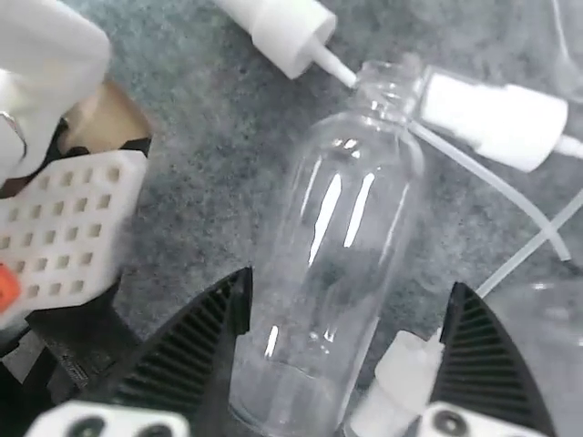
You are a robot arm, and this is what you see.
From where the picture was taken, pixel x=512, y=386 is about 8 cm away.
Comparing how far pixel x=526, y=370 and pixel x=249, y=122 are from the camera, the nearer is pixel x=526, y=370.
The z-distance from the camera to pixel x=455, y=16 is 14 cm.
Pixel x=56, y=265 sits 15 cm from the camera.
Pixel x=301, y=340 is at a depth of 15 cm.
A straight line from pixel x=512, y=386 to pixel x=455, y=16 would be 11 cm long.
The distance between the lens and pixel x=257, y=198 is 15 cm.
